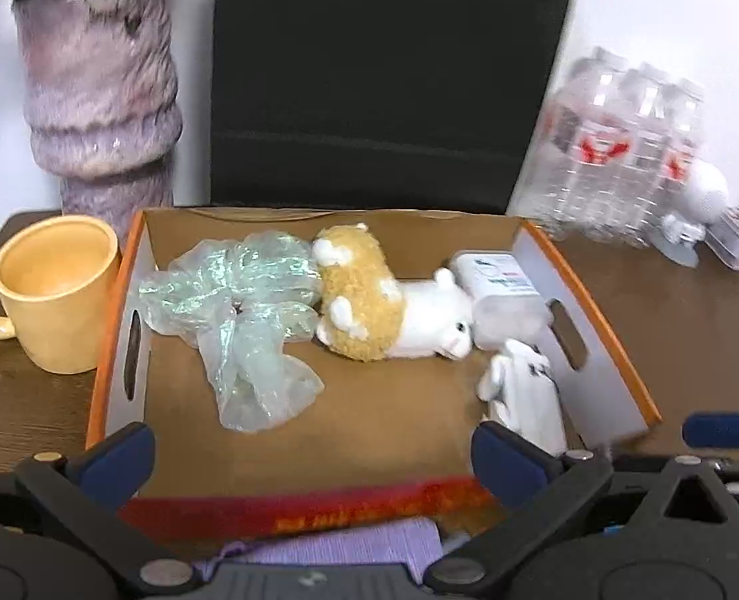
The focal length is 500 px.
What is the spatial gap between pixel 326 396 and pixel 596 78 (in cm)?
40.4

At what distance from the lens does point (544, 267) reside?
1.325 feet

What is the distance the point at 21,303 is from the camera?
25.7 cm

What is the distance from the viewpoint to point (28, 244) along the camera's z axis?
11.97 inches

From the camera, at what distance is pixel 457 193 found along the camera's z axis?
0.41 meters

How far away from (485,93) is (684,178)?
0.34 meters

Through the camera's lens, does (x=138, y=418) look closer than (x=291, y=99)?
Yes

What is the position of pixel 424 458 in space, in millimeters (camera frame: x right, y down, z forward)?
(37, 102, 310)

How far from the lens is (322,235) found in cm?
35.5

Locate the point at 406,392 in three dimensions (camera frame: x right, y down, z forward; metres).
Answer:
(0.027, 0.065, 0.347)

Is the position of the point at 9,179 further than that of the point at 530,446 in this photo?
Yes

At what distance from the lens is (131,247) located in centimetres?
30.5

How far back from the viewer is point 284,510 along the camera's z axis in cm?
22.1

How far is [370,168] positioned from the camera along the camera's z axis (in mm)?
379

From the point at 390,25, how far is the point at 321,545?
1.054 ft

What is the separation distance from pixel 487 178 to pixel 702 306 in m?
0.35

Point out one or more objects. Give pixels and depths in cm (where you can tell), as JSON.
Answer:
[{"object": "mottled purple vase", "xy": [99, 81], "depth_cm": 28.6}, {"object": "cardboard box", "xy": [598, 388], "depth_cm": 33.0}, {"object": "plush alpaca", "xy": [387, 308], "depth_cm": 33.5}, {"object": "clear plastic tub", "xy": [497, 288]}, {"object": "yellow mug", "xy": [53, 291]}, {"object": "black paper bag", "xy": [387, 47], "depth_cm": 31.6}]

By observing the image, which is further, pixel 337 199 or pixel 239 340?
pixel 337 199
